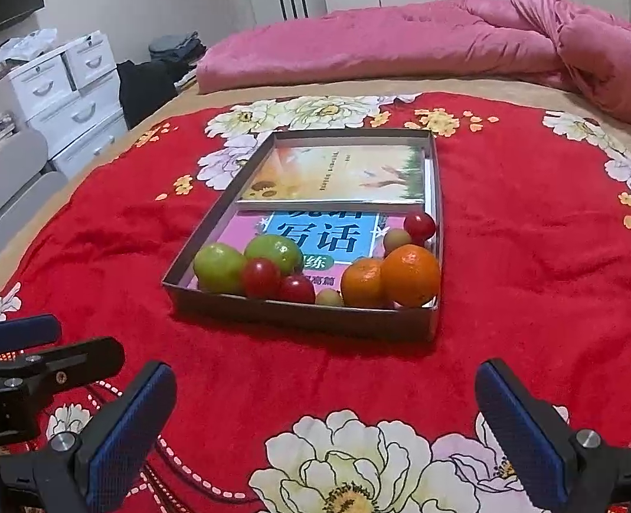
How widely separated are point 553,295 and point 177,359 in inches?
12.30

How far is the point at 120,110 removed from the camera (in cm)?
143.6

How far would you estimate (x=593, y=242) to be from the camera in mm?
270

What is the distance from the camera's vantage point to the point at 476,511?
0.491ft

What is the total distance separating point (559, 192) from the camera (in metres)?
0.33

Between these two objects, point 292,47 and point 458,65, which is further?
point 292,47

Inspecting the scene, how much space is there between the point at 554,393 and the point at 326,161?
36.5 centimetres

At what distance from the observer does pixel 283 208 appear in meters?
0.39

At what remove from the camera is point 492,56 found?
648 millimetres

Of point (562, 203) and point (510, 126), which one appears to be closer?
point (562, 203)

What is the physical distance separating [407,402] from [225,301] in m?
0.15

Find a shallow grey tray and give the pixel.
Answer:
(296, 313)

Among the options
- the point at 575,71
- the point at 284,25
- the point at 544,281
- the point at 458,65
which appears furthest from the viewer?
the point at 284,25

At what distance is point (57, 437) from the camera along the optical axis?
6.3 cm

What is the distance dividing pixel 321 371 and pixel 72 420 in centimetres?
22.3

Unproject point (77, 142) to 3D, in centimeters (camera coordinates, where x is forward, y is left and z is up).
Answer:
(122.7, 100.5, 47.6)

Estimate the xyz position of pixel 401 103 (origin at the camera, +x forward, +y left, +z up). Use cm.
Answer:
(55.9, -14.3, 25.8)

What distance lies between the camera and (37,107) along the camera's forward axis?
102.7cm
